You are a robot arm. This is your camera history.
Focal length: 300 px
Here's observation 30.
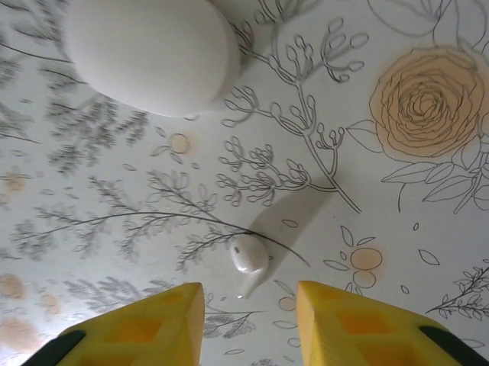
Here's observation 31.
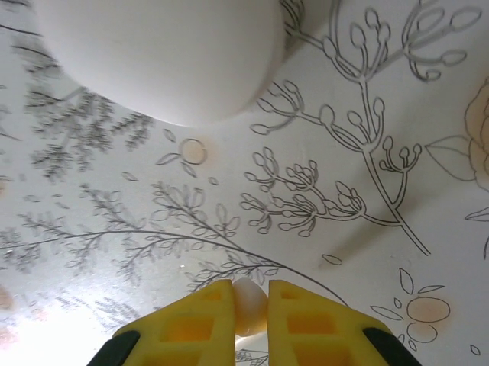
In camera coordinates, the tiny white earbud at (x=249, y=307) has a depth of 9cm.
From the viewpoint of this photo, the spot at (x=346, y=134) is 9cm away.
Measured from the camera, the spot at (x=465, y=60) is 7cm away.
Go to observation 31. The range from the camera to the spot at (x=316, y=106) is 8cm.
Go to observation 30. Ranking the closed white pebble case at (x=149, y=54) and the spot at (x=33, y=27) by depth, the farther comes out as the spot at (x=33, y=27).
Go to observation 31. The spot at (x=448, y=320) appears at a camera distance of 10cm.
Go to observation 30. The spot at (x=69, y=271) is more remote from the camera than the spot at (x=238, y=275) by 2cm.
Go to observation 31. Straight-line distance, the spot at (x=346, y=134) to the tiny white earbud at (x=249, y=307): 6cm.
